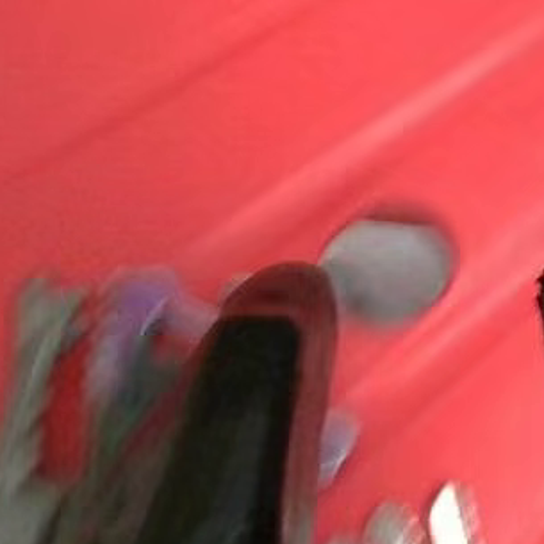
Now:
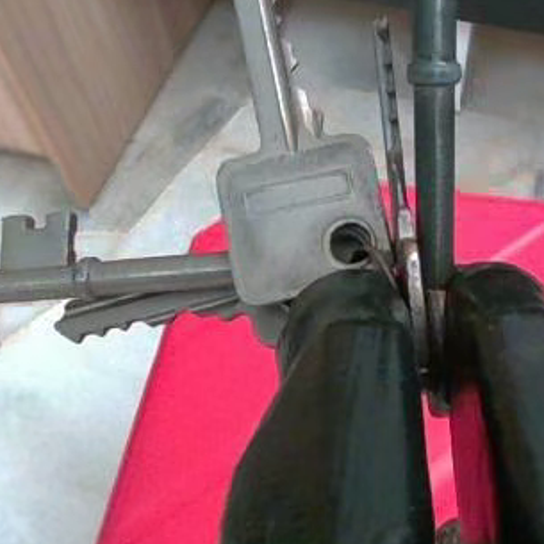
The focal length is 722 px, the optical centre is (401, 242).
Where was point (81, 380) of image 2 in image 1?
out of view
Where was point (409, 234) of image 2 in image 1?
moved
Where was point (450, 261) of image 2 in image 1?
on the gripper
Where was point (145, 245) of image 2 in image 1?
hidden
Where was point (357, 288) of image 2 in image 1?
on the gripper
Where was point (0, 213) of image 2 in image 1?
out of view
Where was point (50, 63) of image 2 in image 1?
out of view
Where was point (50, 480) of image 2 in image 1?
out of view
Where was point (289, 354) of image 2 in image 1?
on the gripper
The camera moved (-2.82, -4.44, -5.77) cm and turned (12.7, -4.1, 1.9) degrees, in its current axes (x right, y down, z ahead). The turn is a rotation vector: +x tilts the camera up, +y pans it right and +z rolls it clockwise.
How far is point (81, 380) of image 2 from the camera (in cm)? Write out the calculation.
In image 1: out of view, so can't triangulate
Estimated depth ~ 69.3 cm
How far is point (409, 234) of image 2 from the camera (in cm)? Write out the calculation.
In image 1: it moved, so can't triangulate
Estimated depth ~ 10.0 cm
